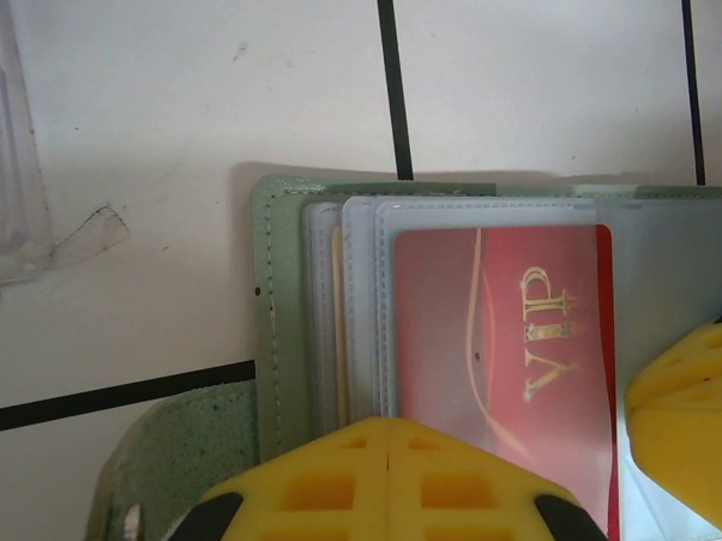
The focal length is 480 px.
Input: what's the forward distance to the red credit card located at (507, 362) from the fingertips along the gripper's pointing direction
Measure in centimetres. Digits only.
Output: 1.2
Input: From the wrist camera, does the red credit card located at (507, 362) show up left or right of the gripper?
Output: right
